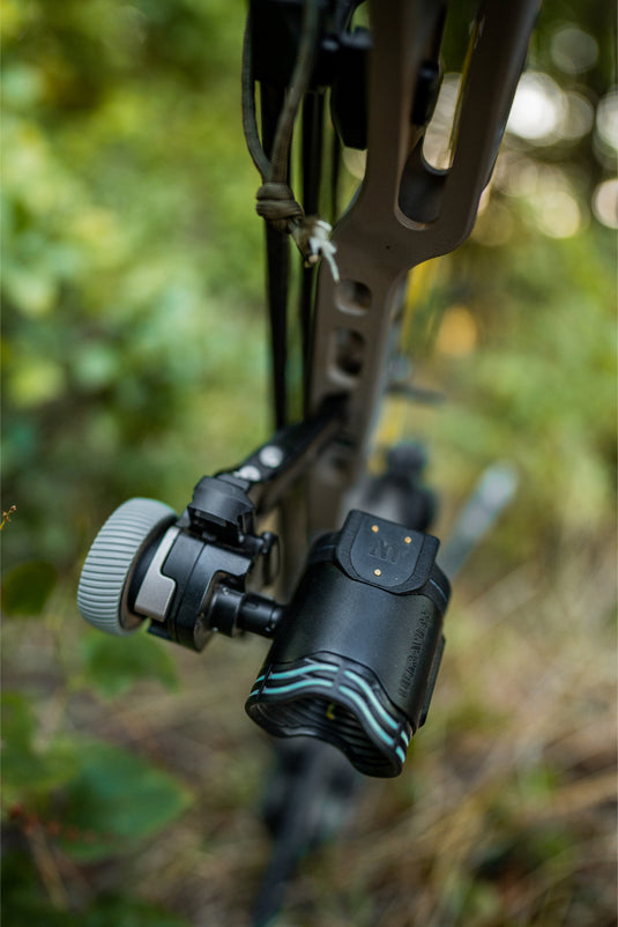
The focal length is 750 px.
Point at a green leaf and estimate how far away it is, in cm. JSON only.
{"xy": [117, 802], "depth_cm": 36.2}
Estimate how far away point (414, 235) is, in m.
0.262
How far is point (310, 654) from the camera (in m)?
0.242
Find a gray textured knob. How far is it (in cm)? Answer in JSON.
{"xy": [118, 564], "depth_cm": 25.6}
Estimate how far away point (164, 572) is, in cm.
25.9
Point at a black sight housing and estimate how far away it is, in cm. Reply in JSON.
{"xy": [357, 645], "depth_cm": 24.1}
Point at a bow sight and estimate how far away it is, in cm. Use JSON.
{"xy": [324, 623], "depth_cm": 24.8}
